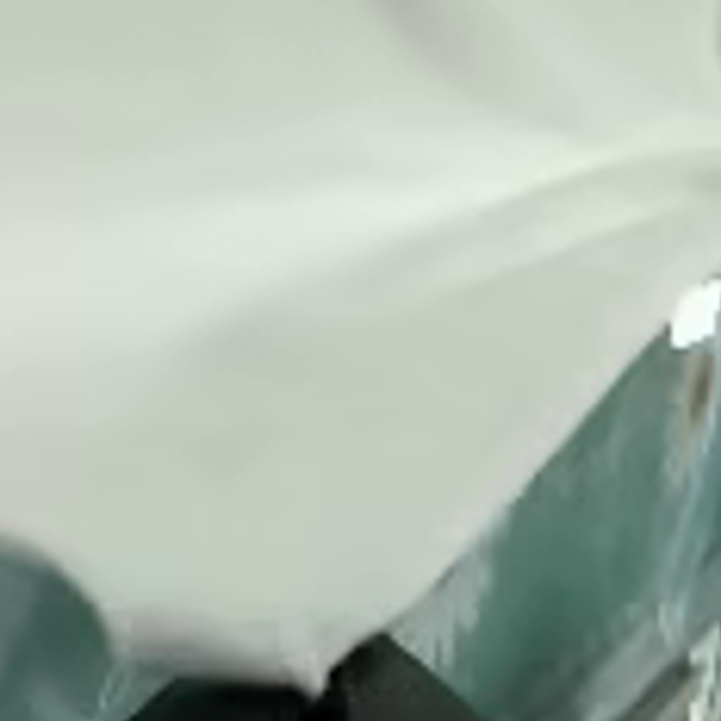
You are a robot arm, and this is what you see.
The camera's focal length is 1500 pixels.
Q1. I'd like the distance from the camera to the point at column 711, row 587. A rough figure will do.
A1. 94 centimeters

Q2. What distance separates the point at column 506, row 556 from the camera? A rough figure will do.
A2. 61 centimeters

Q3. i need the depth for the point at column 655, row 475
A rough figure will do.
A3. 78 centimeters

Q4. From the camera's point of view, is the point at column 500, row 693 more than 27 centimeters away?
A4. Yes

